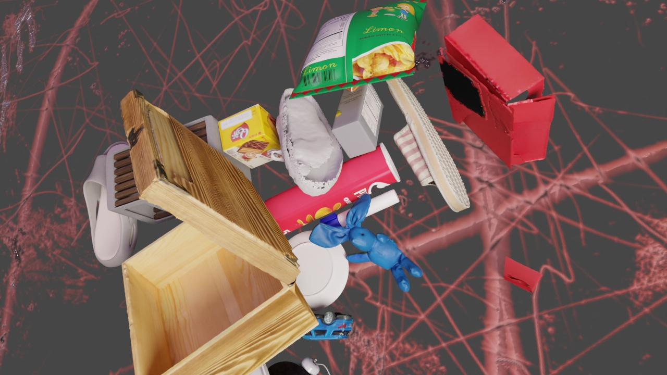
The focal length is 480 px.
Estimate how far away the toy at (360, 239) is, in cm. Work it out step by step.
Edges: (350, 208), (408, 291)
True size across the line of sight ≈ 15.7 cm
Size in the image = √((408 − 350)² + (291 − 208)²) = 101 px
Distance = focal length × true size / size in the image = 480 × 15.7 / 101 = 74.6 cm
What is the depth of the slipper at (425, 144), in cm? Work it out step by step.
Edges: (386, 82), (462, 210)
True size across the line of sight ≈ 23.3 cm
Size in the image = √((462 − 386)² + (210 − 82)²) = 149 px
Distance = focal length × true size / size in the image = 480 × 23.3 / 149 = 75.1 cm
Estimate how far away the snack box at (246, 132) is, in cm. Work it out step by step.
Edges: (244, 109), (256, 167)
True size across the line of sight ≈ 10.6 cm
Size in the image = √((256 − 244)² + (167 − 109)²) = 59 px
Distance = focal length × true size / size in the image = 480 × 10.6 / 59 = 86.2 cm
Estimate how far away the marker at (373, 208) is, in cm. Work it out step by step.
Edges: (324, 223), (397, 194)
True size across the line of sight ≈ 12.9 cm
Size in the image = √((397 − 324)² + (223 − 194)²) = 79 px
Distance = focal length × true size / size in the image = 480 × 12.9 / 79 = 78.4 cm
